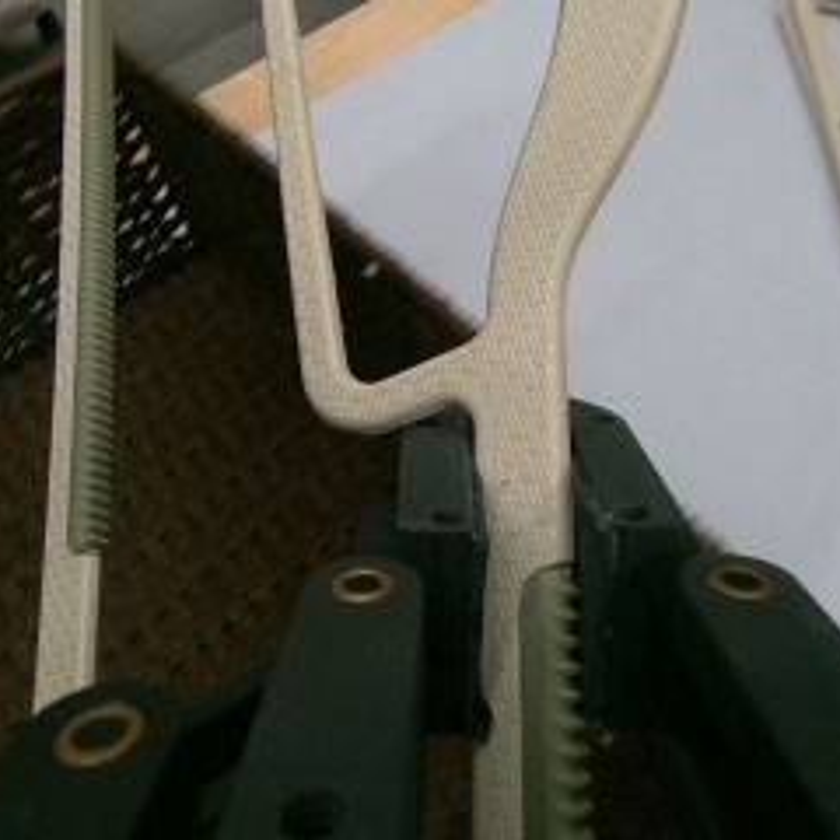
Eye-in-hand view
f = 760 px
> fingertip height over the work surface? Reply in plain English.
The tips are 0.180 m up.
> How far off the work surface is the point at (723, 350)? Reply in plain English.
Its height is 0.000 m.
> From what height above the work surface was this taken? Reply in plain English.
The camera is at 0.281 m.
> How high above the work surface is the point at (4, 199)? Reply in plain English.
It's 0.078 m up.
